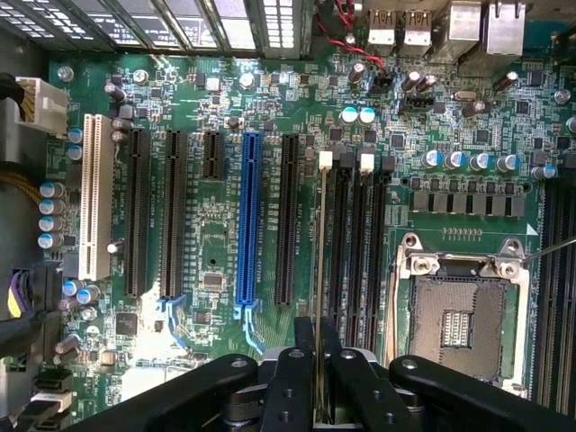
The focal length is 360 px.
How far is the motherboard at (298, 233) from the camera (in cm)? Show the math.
True size ≈ 26.7 cm
Edge pixels: (49, 237), (541, 230)
Apparent size = √((541 − 49)² + (237 − 230)²) = 492 px
Depth = focal length × true size / apparent size = 360 × 26.7 / 492 = 19.5 cm
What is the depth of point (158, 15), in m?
0.155
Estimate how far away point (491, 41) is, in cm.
16.1
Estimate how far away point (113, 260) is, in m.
0.197
